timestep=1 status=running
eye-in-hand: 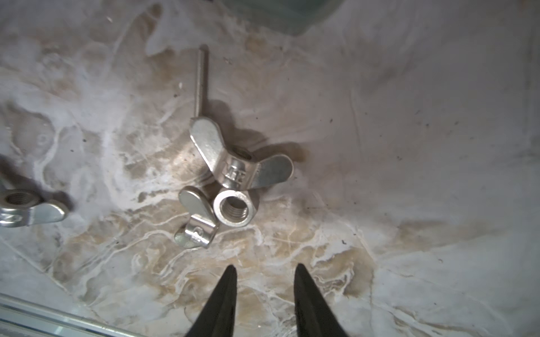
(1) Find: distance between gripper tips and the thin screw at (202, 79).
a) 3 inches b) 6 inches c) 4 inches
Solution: c)
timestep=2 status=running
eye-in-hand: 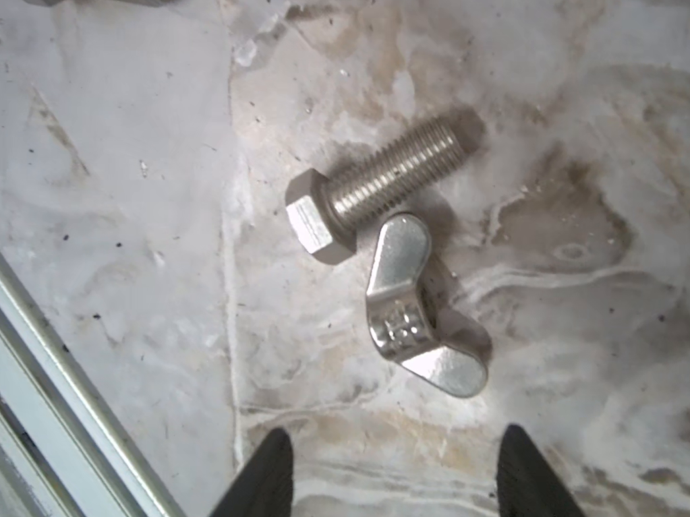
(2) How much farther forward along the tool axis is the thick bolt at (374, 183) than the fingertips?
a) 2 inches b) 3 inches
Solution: a)
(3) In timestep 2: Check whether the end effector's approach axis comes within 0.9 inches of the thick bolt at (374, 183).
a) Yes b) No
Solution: b)
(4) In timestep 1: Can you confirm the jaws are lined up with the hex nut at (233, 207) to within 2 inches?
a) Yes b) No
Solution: a)
